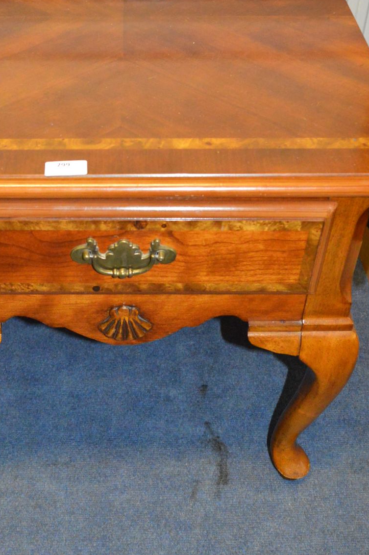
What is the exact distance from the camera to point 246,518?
1.34 m

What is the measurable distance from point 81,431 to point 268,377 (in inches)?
16.1

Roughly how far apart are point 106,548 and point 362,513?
464 mm

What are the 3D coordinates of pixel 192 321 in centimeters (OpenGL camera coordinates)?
(1, -6, -109)

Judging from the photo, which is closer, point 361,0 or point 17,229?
point 17,229

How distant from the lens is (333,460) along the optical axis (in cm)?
144

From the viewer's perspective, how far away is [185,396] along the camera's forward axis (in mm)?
1530

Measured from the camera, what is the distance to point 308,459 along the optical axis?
4.61 ft

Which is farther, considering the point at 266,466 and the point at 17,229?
the point at 266,466

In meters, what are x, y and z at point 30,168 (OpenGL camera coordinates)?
(-0.19, 0.13, -0.91)

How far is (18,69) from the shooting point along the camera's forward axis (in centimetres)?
108

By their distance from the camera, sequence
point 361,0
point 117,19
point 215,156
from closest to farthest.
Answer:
1. point 215,156
2. point 117,19
3. point 361,0

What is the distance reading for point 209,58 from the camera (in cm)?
112

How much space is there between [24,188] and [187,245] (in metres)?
0.23

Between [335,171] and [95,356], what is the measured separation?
2.75ft

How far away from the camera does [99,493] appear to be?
1.36 meters

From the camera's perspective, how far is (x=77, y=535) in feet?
4.25

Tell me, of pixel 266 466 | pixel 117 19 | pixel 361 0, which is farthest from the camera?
pixel 361 0

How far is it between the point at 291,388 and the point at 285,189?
0.74 m

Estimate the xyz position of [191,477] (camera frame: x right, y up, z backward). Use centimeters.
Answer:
(1, -37, -139)

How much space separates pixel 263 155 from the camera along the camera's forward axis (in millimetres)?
945

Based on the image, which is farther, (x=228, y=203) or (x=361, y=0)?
(x=361, y=0)

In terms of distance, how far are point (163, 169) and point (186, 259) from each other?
0.14 m
